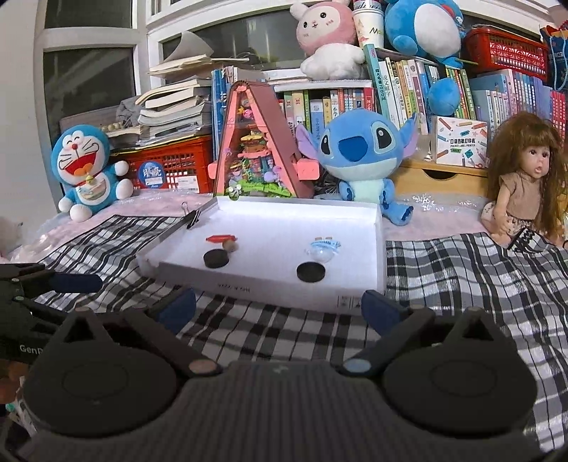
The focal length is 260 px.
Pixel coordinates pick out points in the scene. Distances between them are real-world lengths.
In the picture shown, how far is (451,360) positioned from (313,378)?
36 mm

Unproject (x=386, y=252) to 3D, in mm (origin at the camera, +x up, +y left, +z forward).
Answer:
(-29, -120, 286)

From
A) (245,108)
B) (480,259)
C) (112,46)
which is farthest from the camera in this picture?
(112,46)

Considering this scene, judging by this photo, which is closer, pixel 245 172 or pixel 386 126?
pixel 386 126

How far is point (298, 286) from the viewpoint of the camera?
0.24m

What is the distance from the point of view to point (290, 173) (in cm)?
44.0

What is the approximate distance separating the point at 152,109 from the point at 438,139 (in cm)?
63.9

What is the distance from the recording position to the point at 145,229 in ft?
1.48

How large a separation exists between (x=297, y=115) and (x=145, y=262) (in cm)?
41.0

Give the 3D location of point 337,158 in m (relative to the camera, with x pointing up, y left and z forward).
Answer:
(0.107, -0.089, 0.403)

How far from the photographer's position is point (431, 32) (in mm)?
367

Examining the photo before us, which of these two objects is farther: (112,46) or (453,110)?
(112,46)

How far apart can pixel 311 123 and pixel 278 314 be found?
431mm

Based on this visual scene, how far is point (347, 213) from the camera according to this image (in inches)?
16.42

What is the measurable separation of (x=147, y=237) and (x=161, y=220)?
0.07 m

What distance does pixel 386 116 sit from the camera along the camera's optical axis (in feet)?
1.55

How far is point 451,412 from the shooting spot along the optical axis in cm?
3.5

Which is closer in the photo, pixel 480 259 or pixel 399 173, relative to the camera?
pixel 480 259

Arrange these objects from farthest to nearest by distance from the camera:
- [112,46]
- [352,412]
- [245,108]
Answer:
1. [112,46]
2. [245,108]
3. [352,412]

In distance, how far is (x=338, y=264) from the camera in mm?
318

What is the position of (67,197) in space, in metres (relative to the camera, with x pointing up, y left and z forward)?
(0.075, 0.551, 0.520)

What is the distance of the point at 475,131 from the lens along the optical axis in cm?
39.0

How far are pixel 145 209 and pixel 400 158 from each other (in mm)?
522
